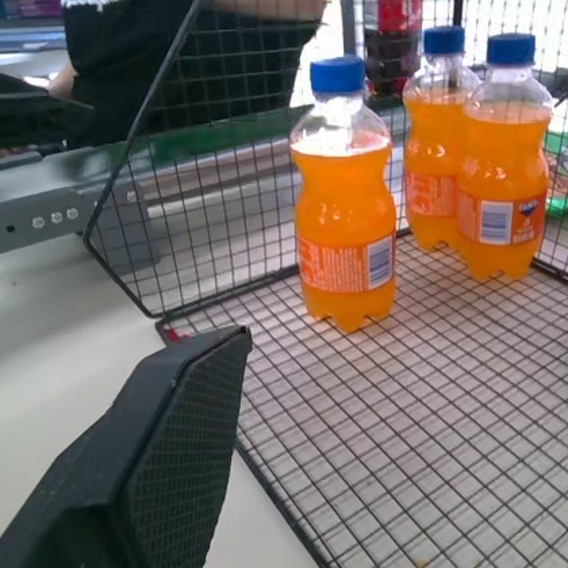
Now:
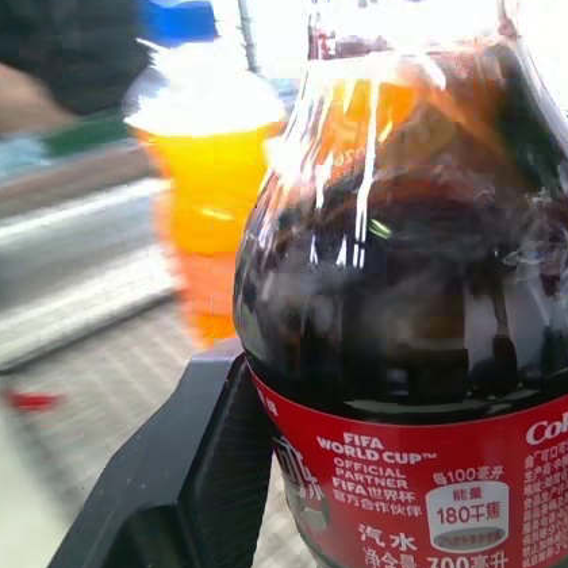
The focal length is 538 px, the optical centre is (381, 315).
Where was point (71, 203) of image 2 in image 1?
[217, 189]
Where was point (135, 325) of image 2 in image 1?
[261, 291]
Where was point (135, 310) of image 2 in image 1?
[261, 279]
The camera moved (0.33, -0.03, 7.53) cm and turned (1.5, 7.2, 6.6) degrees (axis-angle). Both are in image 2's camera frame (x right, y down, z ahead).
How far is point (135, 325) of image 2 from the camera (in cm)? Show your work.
Match in image 1: (261, 291)
Lens distortion: small
Corrected for the turn = (261, 291) rotated by (-1.5, -7.2, -6.6) degrees = (187, 323)
Shift in x = 187 - 135 = 52 px
Pixels from centre = 187 - 381 = -194 px
Depth = (focal length * move right - pixels from centre * move ahead) / shift = (538 * 0.33 - (-194) * 7.53) / 52 = (177.54 - (-1460.82)) / 52 = 1638.36 / 52 = 31.5 cm
